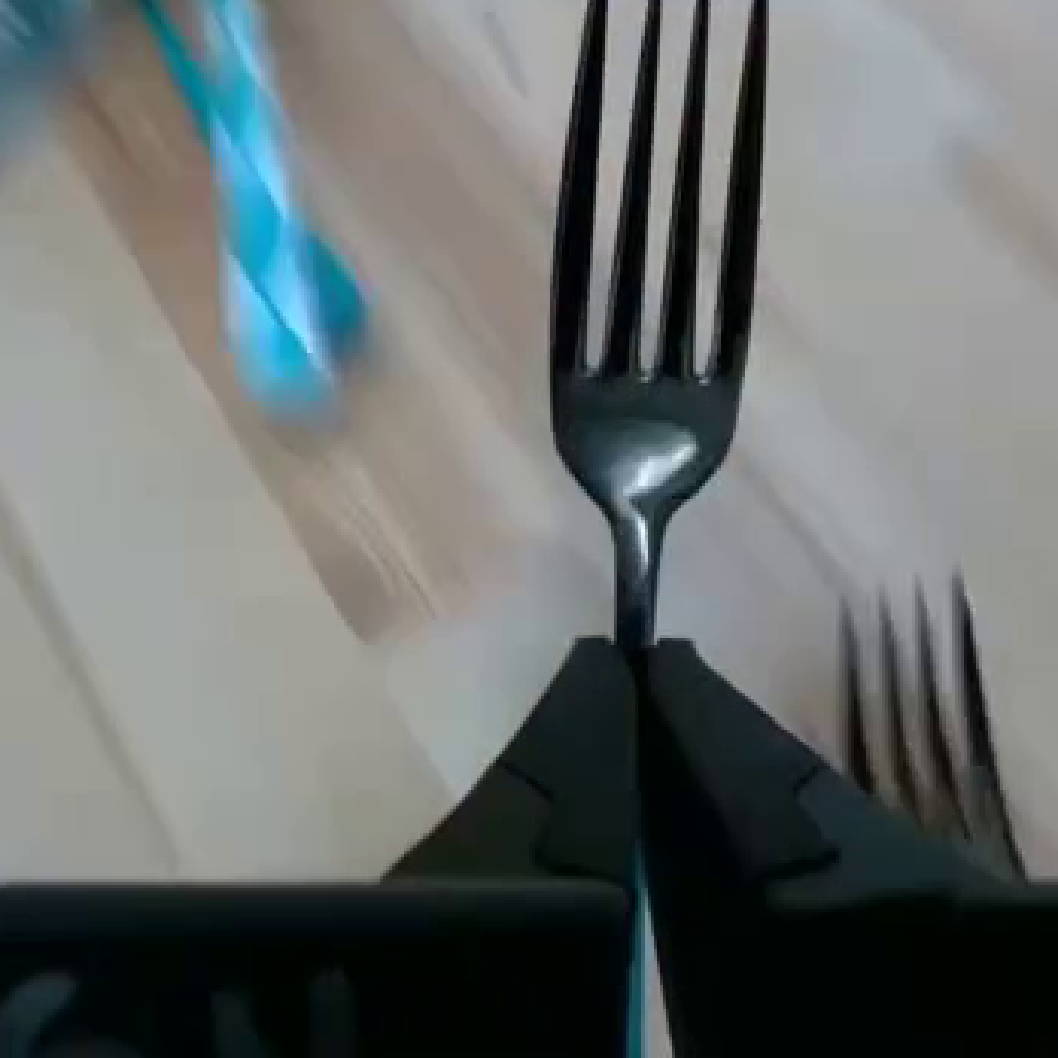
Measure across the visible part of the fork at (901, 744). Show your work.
Actual size ≈ 2.6 cm
Endpoints: (848, 755), (990, 726)
Apparent size = √((990 − 848)² + (755 − 726)²) = 145 px
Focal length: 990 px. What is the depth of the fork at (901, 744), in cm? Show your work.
Depth = focal length × actual size / apparent size = 990 × 2.6 / 145 = 17.8 cm
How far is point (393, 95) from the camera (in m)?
0.231
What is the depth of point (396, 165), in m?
0.223
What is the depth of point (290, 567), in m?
0.190
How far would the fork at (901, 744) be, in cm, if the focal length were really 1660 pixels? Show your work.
Depth = focal length × actual size / apparent size = 1660 × 2.6 / 145 = 29.8 cm
